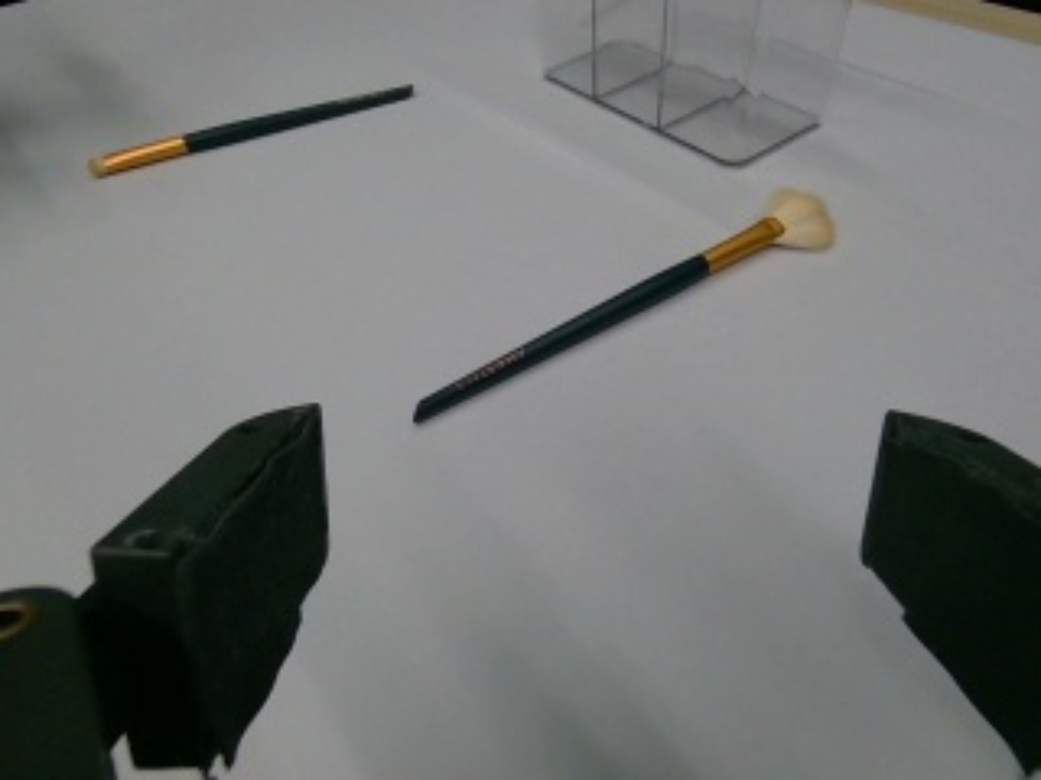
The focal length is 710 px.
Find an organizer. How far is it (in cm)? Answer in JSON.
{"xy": [717, 69], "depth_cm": 26.2}
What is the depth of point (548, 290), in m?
0.240
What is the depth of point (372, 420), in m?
0.208
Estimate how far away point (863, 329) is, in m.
0.216
